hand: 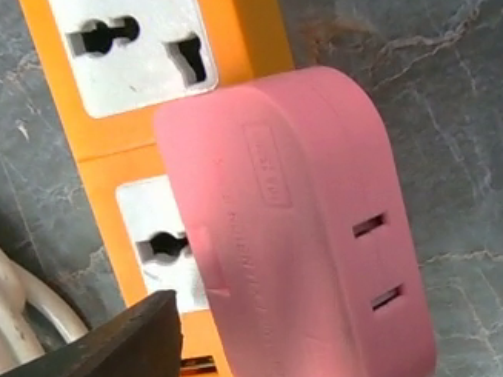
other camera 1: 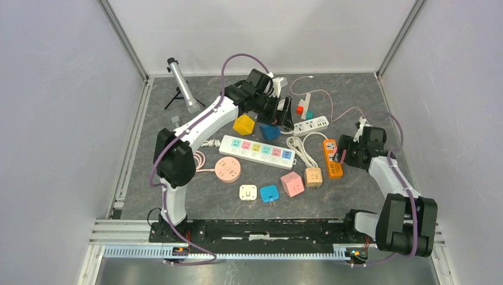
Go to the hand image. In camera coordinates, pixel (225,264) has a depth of 137 millimetres.
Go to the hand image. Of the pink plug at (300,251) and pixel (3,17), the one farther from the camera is pixel (3,17).
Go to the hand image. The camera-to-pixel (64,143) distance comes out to 202 millimetres.
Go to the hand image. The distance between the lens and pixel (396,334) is 123 millimetres.
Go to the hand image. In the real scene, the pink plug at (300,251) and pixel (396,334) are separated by 25 millimetres, point to point.
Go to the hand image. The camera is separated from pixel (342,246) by 116 millimetres.
